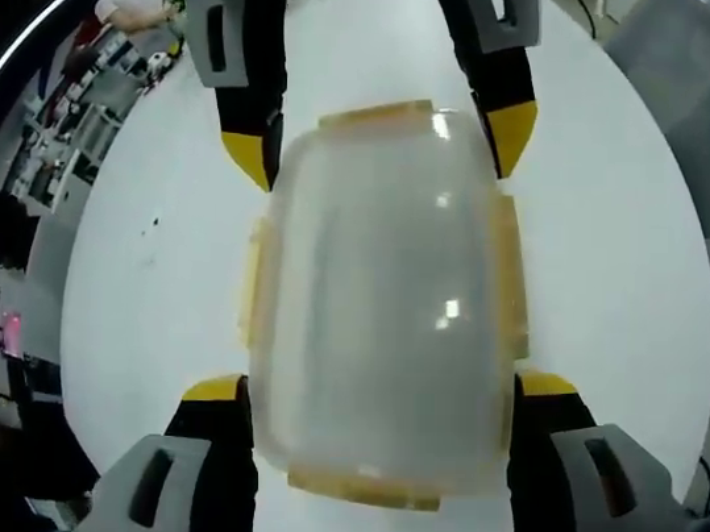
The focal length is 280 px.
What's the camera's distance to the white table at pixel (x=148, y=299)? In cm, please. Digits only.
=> 26.1
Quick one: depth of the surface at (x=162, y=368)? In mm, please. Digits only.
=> 227
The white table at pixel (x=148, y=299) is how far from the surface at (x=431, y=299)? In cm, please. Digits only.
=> 30.7
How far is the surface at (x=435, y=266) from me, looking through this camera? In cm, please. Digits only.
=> 15.5
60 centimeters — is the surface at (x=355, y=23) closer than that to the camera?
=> Yes
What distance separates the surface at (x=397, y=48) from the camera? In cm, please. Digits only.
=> 24.3
